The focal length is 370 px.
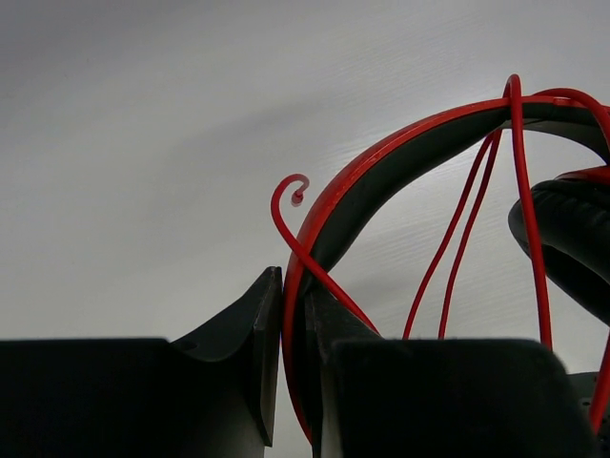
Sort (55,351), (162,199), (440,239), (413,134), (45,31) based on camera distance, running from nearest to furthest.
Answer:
(55,351) < (413,134) < (440,239) < (162,199) < (45,31)

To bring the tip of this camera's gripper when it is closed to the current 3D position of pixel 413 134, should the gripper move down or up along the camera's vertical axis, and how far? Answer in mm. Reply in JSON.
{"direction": "up", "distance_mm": 47}

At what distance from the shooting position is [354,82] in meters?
0.387

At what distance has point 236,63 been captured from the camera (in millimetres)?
401

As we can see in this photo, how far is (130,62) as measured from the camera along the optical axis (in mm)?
413

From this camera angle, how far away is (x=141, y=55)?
41.2 cm

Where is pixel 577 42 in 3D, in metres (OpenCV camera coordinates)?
(0.270, -0.192, 0.370)

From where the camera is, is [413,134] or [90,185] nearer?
[413,134]

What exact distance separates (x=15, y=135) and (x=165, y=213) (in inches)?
7.94

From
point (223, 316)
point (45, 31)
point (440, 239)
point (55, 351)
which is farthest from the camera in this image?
point (45, 31)

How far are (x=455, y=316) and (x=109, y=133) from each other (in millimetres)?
411

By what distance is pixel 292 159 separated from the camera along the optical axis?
386 mm

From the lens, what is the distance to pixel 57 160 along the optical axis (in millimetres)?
409

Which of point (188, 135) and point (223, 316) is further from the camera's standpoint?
point (188, 135)

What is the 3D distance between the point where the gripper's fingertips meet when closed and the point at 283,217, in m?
0.235

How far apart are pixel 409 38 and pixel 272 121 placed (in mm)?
167

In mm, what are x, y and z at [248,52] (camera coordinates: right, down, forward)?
(-64, -196, 401)

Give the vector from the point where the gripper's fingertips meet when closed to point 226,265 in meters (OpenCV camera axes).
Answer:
(-0.078, 0.016, 0.233)

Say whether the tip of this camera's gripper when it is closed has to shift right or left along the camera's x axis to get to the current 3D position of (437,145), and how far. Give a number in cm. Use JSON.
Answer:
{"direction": "right", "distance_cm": 4.7}

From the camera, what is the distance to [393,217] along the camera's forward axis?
37.2 centimetres

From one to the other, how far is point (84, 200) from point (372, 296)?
0.323 meters

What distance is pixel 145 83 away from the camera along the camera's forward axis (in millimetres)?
408

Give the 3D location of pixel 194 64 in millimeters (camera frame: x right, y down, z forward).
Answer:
(-123, -186, 405)

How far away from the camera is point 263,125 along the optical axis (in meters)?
0.392

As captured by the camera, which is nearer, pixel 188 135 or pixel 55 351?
pixel 55 351

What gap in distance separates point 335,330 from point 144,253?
355mm

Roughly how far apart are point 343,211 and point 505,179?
0.312 m
